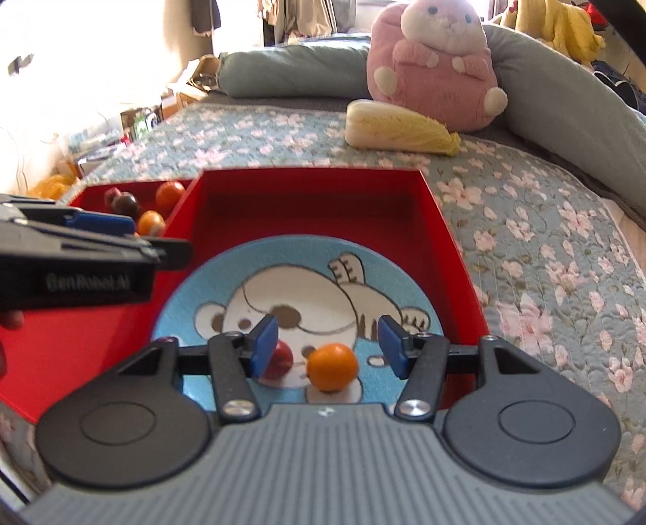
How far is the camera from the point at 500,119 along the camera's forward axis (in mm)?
617

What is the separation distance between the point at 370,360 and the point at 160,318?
157 mm

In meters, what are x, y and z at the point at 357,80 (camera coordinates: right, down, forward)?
(0.074, -0.417, 0.667)

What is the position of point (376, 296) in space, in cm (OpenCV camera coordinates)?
(3.9, 3.9, 23.8)

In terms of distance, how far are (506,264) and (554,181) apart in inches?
11.33

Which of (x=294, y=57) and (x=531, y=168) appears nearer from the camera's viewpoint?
(x=531, y=168)

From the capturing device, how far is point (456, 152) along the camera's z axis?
45.8 centimetres

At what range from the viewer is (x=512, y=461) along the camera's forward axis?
3.5 centimetres

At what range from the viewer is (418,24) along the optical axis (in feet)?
1.532

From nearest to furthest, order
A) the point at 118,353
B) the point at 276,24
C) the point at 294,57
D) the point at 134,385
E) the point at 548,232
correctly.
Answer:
the point at 134,385 < the point at 118,353 < the point at 548,232 < the point at 294,57 < the point at 276,24

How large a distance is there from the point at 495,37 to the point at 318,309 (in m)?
0.809

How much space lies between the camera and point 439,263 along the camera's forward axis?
24.1 centimetres

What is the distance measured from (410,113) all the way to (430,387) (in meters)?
0.471

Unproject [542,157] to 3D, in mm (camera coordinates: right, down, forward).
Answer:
(476, -200, 518)

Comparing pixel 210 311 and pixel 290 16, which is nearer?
pixel 210 311

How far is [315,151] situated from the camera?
1.553ft

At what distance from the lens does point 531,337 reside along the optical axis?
0.708 ft

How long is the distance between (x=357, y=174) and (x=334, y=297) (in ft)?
0.425

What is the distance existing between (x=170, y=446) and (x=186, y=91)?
2.031m

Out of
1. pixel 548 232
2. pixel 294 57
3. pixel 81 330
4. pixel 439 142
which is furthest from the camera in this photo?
pixel 294 57

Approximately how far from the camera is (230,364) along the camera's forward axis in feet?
0.242

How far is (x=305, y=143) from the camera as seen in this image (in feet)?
1.631

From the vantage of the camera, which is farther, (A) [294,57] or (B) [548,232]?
(A) [294,57]
